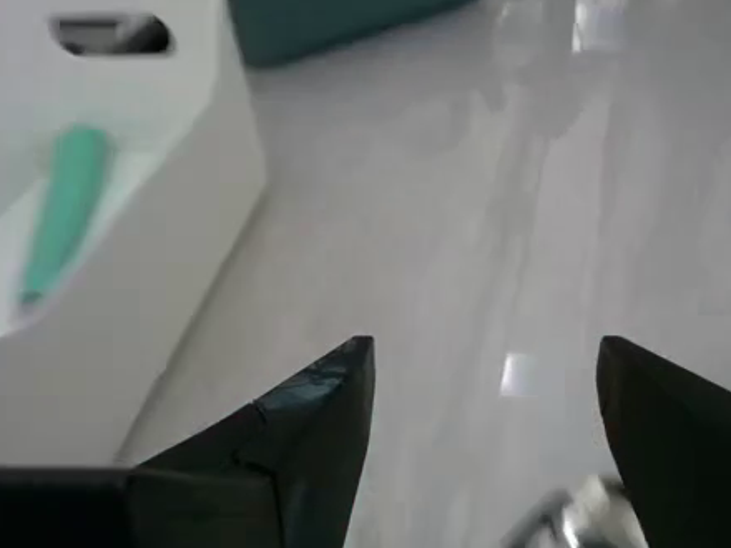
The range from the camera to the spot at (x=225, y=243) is 9.2in.
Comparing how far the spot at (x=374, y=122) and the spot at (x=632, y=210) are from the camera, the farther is the spot at (x=374, y=122).
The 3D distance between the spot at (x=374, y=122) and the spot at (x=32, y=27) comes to 6.1in.
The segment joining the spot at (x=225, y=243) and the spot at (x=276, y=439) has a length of 6.9in.
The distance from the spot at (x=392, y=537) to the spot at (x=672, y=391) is 3.7in.
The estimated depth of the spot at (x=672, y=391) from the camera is 2.9in.
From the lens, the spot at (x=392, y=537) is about 5.6in away.
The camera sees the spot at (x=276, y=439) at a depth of 2.7in.
